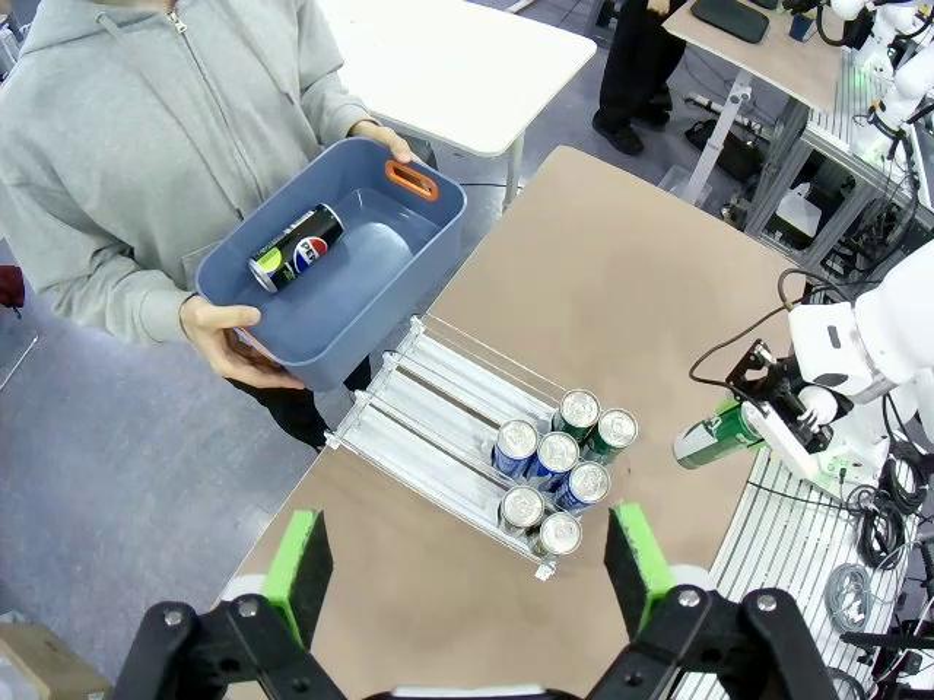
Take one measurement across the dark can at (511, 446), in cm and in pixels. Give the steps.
True span ≈ 4.6 cm
Opposite edges: (497, 442), (533, 454)
Apparent span = sqrt((533 - 497)^2 + (454 - 442)^2) = 38 px
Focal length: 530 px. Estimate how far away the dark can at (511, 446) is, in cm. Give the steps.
Depth = focal length * true span / apparent span = 530 * 4.6 / 38 = 64.2 cm
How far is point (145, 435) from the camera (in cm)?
165.9
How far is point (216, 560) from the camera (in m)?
1.491
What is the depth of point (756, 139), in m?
2.321
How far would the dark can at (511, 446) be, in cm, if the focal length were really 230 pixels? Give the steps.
Depth = focal length * true span / apparent span = 230 * 4.6 / 38 = 27.8 cm
